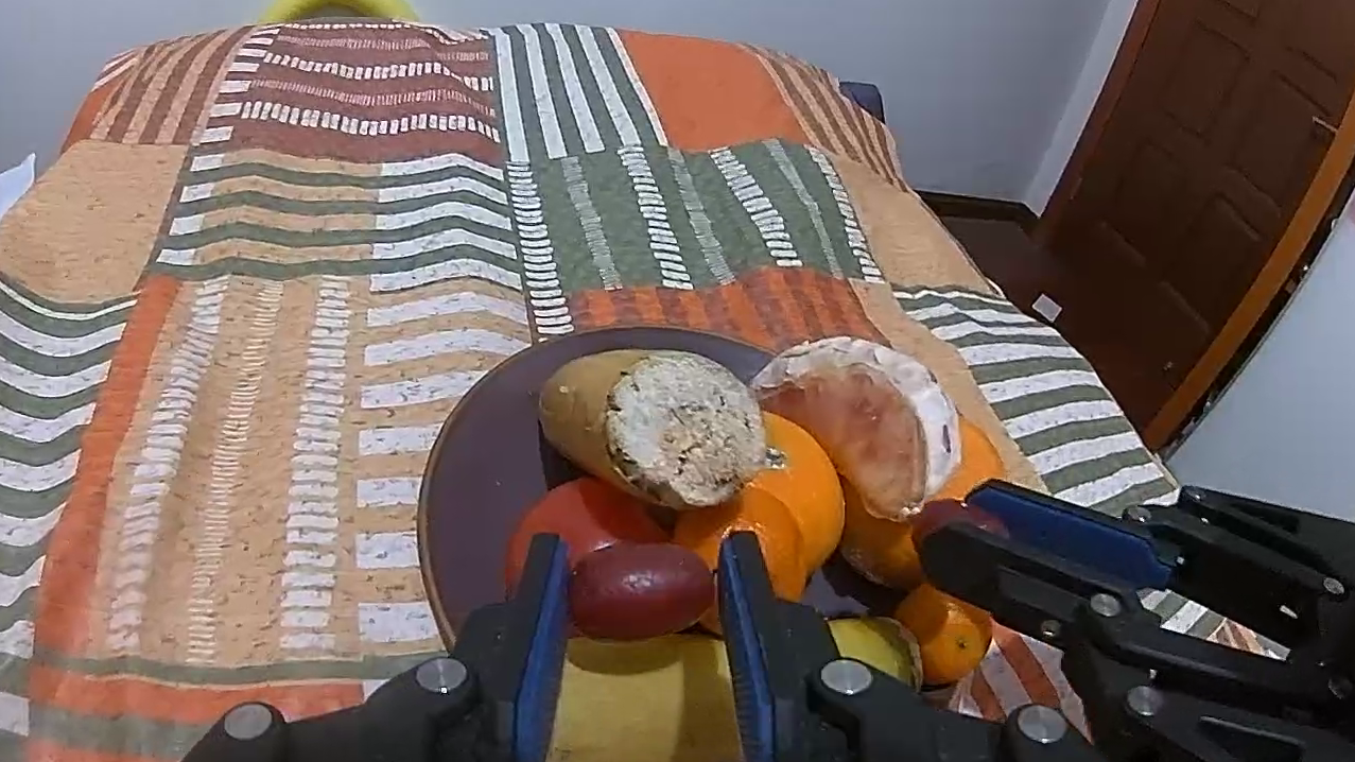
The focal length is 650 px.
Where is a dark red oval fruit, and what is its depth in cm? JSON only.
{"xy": [628, 591], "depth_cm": 11.5}
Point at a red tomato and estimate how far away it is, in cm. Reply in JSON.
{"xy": [593, 515], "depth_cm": 16.1}
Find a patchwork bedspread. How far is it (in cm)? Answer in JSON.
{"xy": [116, 505], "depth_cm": 16.1}
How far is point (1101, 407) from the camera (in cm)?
33.1
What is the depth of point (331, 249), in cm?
28.8
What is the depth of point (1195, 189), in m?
1.315
